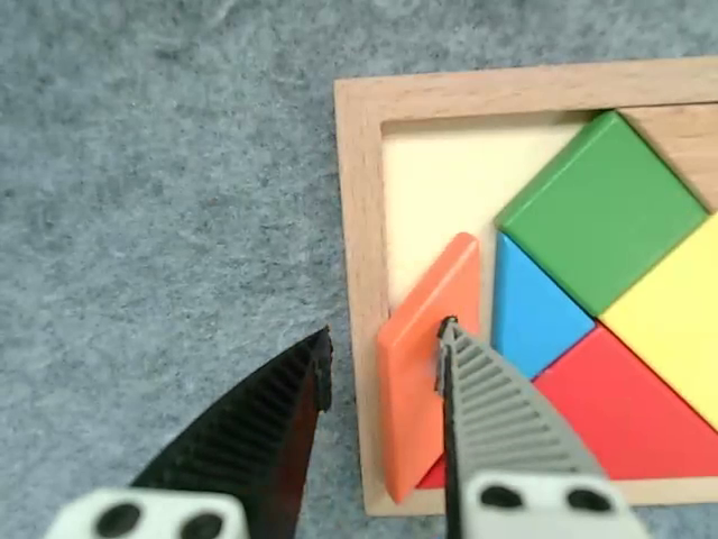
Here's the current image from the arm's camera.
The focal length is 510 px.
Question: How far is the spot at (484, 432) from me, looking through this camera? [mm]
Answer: Looks like 90 millimetres.

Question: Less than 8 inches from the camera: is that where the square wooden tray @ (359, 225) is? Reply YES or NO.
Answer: YES

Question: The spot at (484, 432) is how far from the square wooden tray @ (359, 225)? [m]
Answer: ~0.055 metres

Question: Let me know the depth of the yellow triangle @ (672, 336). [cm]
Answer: Its depth is about 12.8 centimetres.

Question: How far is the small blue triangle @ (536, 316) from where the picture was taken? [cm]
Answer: 12.6 centimetres from the camera.

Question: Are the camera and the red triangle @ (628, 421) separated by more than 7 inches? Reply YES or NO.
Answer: NO

